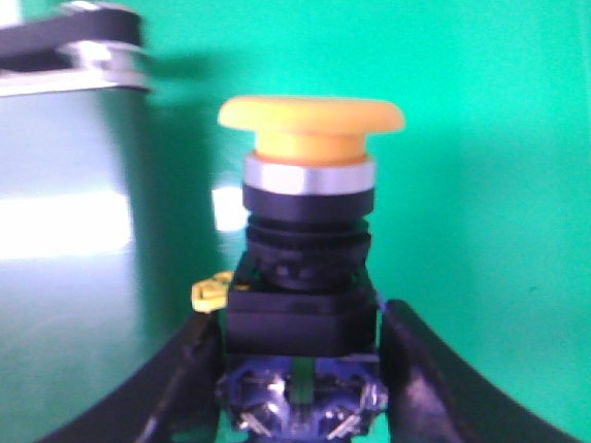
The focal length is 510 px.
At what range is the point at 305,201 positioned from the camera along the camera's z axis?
0.322 feet

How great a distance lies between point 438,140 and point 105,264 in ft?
0.458

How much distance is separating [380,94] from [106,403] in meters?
0.172

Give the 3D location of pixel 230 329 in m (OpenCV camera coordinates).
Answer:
(-0.013, 0.022, 0.104)

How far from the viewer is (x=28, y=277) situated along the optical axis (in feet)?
0.558

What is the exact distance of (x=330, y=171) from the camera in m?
0.097

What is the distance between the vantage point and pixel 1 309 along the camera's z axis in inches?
6.72

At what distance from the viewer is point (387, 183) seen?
0.214 m

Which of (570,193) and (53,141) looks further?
(570,193)

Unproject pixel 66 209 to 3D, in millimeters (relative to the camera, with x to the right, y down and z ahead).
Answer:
(-75, -4, 169)

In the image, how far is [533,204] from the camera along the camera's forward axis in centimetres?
21.4

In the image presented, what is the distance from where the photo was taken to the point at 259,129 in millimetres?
99

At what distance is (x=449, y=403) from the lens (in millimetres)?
75

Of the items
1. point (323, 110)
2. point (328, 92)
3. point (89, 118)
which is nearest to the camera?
point (323, 110)

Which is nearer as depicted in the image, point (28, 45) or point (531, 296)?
point (28, 45)

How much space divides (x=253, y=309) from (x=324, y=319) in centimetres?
1.4

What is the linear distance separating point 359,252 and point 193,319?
3.6 centimetres

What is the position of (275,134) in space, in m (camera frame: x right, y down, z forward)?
(-0.004, -0.017, 0.100)

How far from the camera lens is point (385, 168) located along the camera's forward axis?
0.213m

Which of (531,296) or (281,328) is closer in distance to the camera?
(281,328)

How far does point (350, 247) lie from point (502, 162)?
139 mm

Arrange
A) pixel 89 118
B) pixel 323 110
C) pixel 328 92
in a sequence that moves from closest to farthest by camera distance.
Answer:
1. pixel 323 110
2. pixel 89 118
3. pixel 328 92

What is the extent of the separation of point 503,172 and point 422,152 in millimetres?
35
